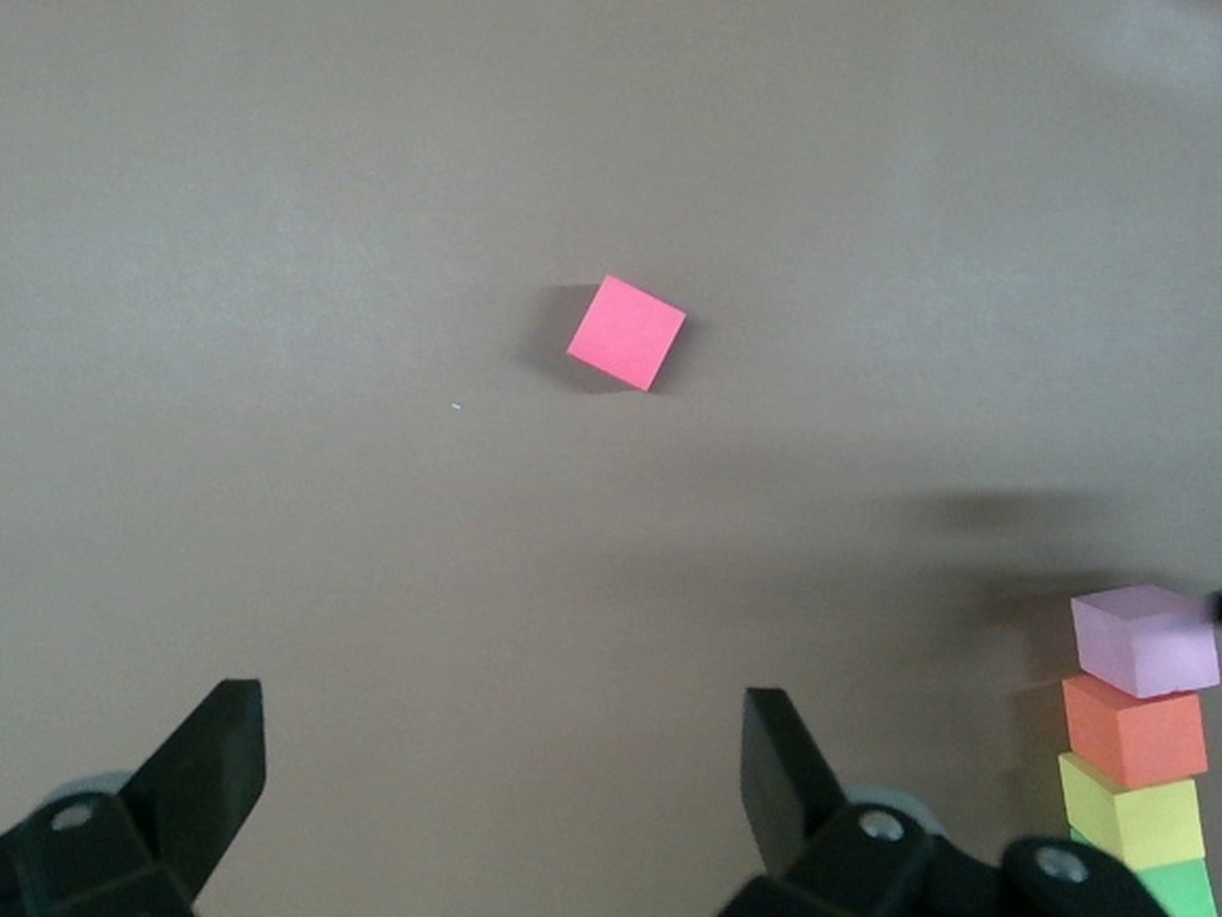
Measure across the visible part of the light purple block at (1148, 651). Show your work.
True span ≈ 8.4 cm
Endpoints: (1138, 585), (1155, 697)
Apparent span = √((1155 − 1138)² + (697 − 585)²) = 113 px
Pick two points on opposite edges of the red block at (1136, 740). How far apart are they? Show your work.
True span ≈ 6.9 cm
Endpoints: (1132, 696), (1141, 788)
Apparent span = √((1141 − 1132)² + (788 − 696)²) = 92 px
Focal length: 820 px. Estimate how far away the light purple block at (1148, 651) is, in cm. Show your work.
Depth = focal length × true span / apparent span = 820 × 8.4 / 113 = 61.0 cm
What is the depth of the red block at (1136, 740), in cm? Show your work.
Depth = focal length × true span / apparent span = 820 × 6.9 / 92 = 61.5 cm
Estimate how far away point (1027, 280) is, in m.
0.615
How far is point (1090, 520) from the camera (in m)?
0.631
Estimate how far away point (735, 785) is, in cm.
63.8
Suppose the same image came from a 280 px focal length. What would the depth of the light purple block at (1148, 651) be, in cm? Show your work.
Depth = focal length × true span / apparent span = 280 × 8.4 / 113 = 20.8 cm
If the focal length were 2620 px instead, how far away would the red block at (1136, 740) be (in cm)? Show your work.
Depth = focal length × true span / apparent span = 2620 × 6.9 / 92 = 196.5 cm
